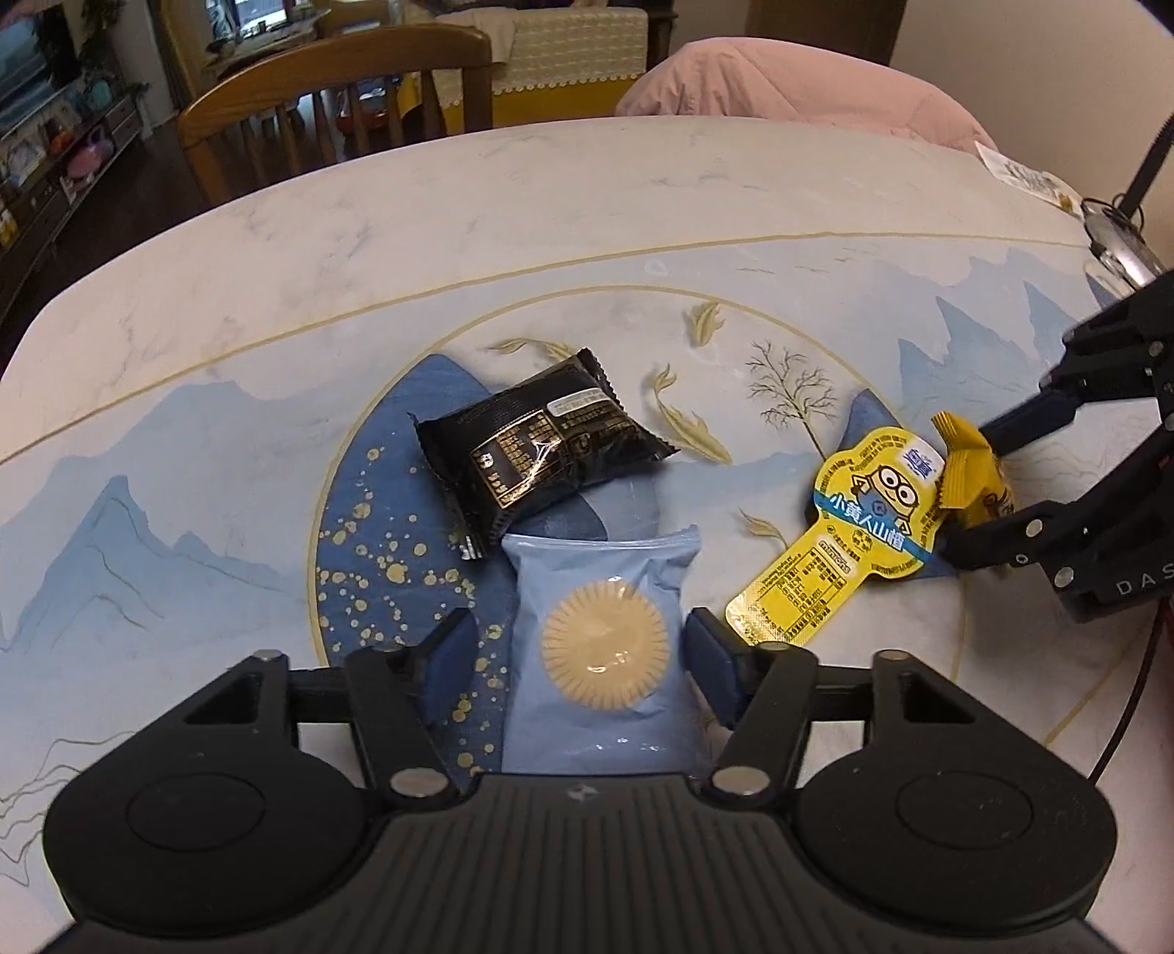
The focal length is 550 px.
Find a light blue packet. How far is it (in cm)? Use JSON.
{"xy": [602, 660], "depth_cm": 14.1}
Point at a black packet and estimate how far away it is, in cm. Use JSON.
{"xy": [535, 456], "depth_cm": 17.2}
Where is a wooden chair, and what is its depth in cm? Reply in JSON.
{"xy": [348, 64], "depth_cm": 52.3}
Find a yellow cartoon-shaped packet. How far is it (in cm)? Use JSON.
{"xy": [851, 535], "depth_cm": 17.5}
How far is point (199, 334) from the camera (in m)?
0.23
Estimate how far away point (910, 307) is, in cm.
26.0
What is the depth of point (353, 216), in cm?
28.4
